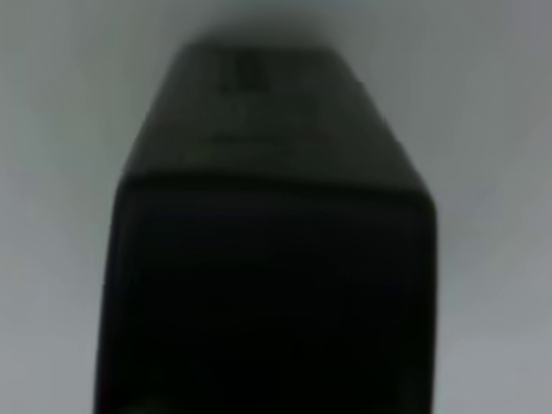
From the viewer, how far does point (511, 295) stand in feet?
0.708

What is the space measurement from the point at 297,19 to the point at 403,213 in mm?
98

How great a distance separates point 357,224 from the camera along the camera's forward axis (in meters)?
0.107

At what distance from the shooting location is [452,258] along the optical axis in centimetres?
21.3

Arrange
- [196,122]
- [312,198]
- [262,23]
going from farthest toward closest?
[262,23] > [196,122] > [312,198]

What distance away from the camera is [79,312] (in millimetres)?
215

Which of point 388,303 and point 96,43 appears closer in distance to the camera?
point 388,303

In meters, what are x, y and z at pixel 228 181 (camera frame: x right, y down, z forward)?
(-0.005, -0.002, 0.107)

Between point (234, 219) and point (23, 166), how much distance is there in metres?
0.108

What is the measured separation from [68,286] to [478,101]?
83 millimetres

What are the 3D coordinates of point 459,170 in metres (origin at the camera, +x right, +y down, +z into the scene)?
(0.034, -0.007, 0.208)

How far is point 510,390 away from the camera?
8.73 inches

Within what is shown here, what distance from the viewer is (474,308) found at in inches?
8.51

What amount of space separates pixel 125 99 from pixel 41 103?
15 millimetres

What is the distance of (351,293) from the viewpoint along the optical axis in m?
0.108

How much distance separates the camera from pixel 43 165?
0.206m

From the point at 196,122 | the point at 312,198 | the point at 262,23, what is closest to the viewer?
the point at 312,198

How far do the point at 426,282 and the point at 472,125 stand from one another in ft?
0.330

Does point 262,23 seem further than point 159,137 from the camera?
Yes

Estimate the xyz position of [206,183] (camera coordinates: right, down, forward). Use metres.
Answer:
(-0.007, -0.002, 0.107)

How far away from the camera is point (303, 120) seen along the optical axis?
0.135 meters

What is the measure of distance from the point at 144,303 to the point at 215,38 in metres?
0.100

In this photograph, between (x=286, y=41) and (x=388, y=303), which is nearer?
(x=388, y=303)
